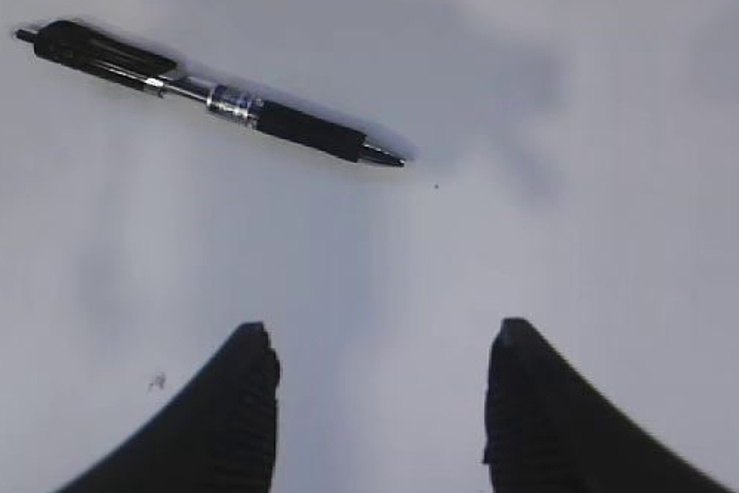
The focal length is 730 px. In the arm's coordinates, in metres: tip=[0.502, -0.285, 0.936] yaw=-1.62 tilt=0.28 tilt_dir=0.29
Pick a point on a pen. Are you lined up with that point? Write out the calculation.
Pen: pixel (70, 43)
Where the gripper would land: (407, 196)
Gap right in the image: about -0.121 m
Gap up in the image: about 0.054 m
Image right, in the arm's axes = (cos(yaw), sin(yaw)) = (cos(-1.62), sin(-1.62)) = (-0.049, -0.999)
Image up, in the arm's axes = (-sin(yaw), cos(yaw)) = (0.999, -0.049)
Move = gap right * image right + gap up * image up = -0.121 * (-0.049, -0.999) + 0.054 * (0.999, -0.049) = (0.060, 0.118) m
New position = tip + move = (0.502, -0.285) + (0.060, 0.118) = (0.562, -0.167) m
Distance to move = sqrt(0.060^2 + 0.118^2) = 0.132 m
Lined up (within 0.02 m)? 0.132 >= 0.02, so no
